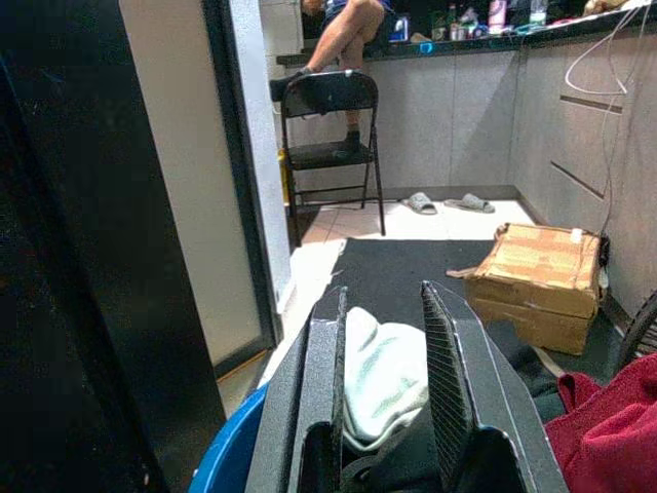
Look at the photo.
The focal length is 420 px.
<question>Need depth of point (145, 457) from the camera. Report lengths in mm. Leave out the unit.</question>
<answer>289</answer>
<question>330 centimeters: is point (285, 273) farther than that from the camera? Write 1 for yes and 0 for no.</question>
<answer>0</answer>
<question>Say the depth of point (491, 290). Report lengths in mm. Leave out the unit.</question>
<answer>1118</answer>
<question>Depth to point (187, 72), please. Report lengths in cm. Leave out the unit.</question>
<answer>88.2</answer>
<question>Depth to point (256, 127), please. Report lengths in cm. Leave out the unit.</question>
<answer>107.1</answer>
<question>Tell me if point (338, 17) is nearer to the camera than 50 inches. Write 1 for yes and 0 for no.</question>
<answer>0</answer>
